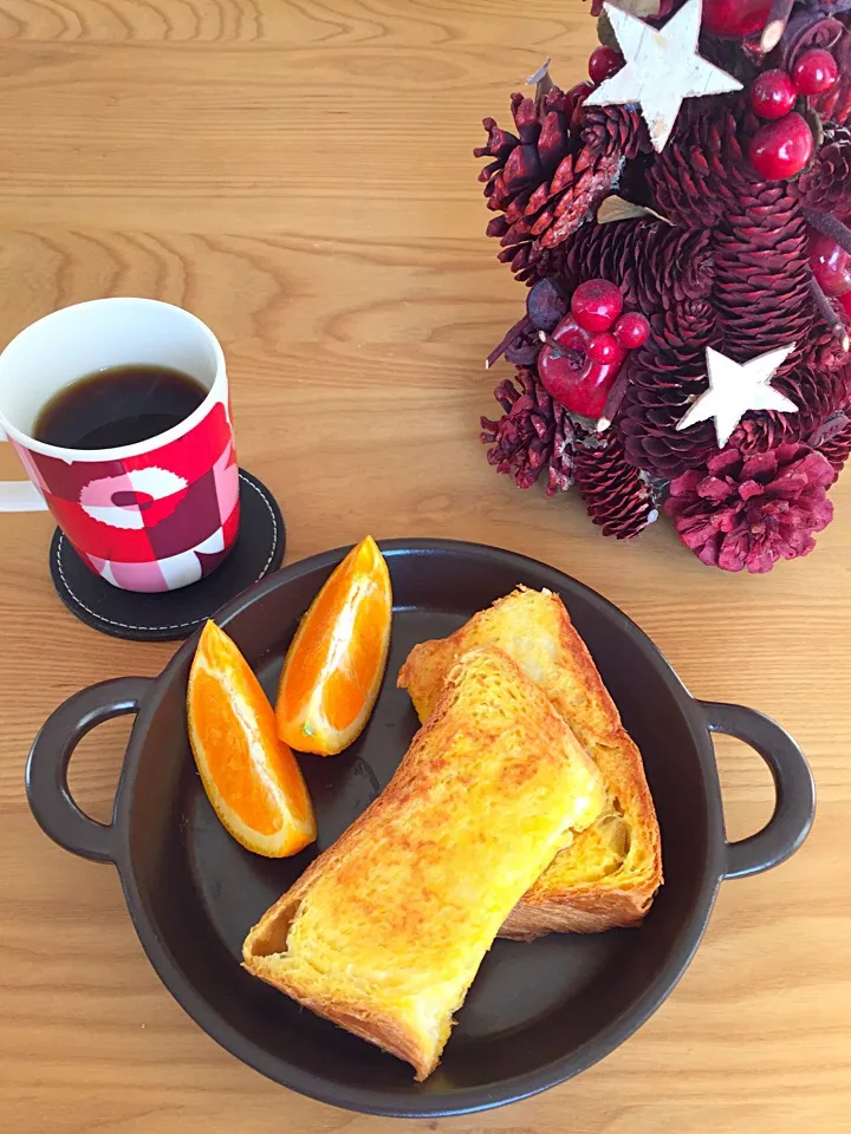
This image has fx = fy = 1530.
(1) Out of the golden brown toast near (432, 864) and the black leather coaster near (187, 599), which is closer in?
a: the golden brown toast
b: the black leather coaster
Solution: a
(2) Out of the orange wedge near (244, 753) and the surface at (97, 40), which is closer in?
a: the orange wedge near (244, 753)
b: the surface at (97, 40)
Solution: a
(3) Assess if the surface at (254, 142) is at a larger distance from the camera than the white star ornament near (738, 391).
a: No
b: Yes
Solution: b
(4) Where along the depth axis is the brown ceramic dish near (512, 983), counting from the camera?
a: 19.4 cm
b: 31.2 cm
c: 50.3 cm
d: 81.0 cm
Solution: c
